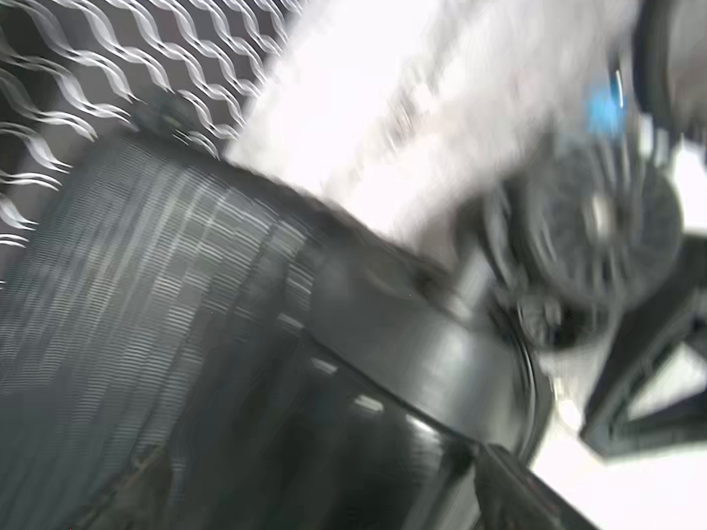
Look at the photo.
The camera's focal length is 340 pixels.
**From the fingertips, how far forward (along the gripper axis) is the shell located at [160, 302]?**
11 cm

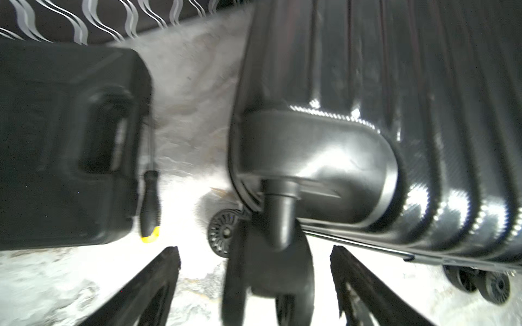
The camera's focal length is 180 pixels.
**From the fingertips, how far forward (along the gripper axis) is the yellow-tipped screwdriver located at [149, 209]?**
12 cm

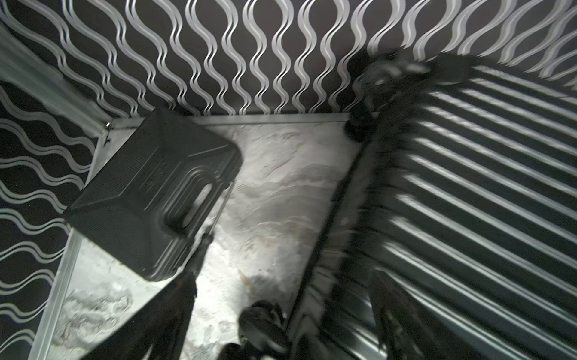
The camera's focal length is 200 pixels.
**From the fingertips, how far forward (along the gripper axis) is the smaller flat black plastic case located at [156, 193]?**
21 cm

